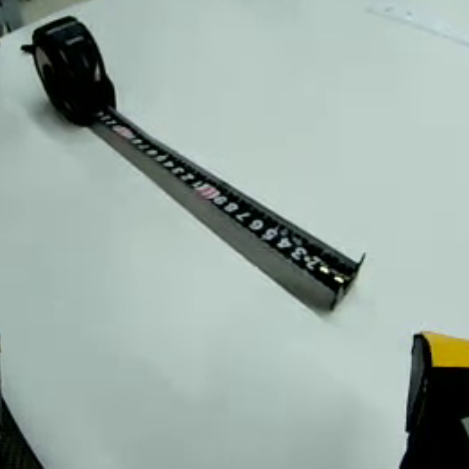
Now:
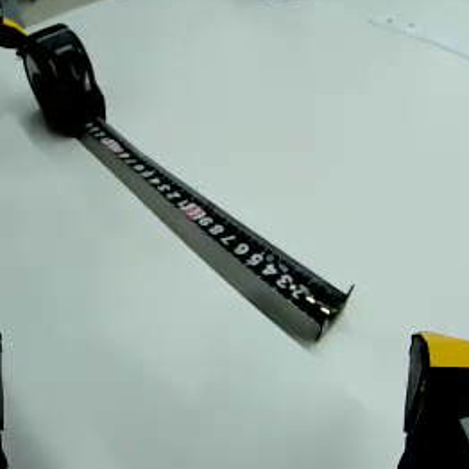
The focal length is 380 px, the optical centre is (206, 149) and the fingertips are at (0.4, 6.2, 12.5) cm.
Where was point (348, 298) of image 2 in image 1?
[359, 267]
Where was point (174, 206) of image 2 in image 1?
[189, 187]
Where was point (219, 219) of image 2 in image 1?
[233, 197]
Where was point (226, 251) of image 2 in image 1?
[242, 227]
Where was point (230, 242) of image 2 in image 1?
[244, 219]
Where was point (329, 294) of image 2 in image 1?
[341, 264]
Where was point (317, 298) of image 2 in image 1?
[331, 267]
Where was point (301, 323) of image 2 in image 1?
[316, 292]
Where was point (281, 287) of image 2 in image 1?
[296, 258]
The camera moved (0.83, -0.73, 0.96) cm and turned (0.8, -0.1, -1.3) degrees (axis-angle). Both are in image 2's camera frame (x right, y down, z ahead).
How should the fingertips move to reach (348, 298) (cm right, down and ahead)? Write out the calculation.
In image 1: (359, 267)
Lens distortion: too large to triangulate
Depth ≈ 16.3 cm
Right of the camera ≈ 6.8 cm
Down from the camera ≈ 7.1 cm
From the fingertips = (right, down, depth) − fingertips = (6.8, 7.1, 16.3) − (0.4, 6.2, 12.5) = (6.4, 0.9, 3.8) cm
Between the fingers? no
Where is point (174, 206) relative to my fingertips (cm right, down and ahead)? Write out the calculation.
In image 1: (189, 187)
Lens distortion: small
Without the rotation = (189, 187) rotated by (-0.8, 0.1, 1.3) degrees = (189, 192)
Disparity in x = 189 − 174 = 15 px
Pixels from centre = 189 − 206 = -17 px
Depth = (focal length × move right − pixels from centre × move ahead) / disparity = (380 × 0.83 − (-17) × 0.96) / 15 = (315.4 − (-16.32)) / 15 = 331.72 / 15 = 22.1 cm
Right of the camera = (x − centre x) × depth / focal length = (174 − 206) × 22.1 / 380 = -1.9 cm
Down from the camera = (y − centre y) × depth / focal length = (206 − 149) × 22.1 / 380 = 3.3 cm
From the fingertips = (right, down, depth) − fingertips = (-1.9, 3.3, 22.1) − (0.4, 6.2, 12.5) = (-2.3, -2.9, 9.6) cm
Between the fingers? no
